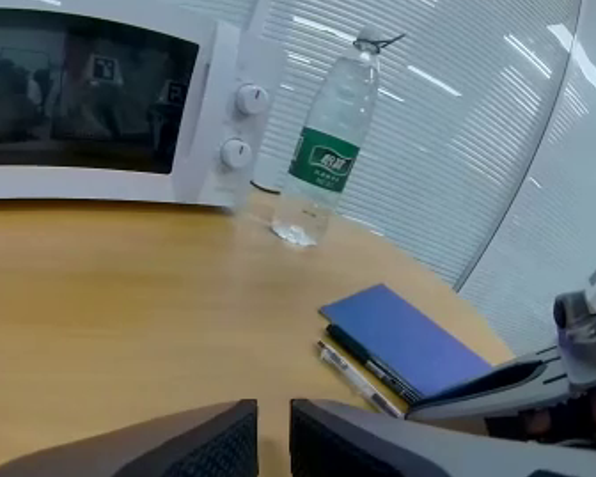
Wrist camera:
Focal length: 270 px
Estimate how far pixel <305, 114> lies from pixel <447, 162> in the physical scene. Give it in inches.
19.9 inches
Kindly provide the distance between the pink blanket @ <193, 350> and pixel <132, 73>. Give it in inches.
Not in the image
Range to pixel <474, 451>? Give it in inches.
1.8 inches
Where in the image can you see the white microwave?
<77, 110>
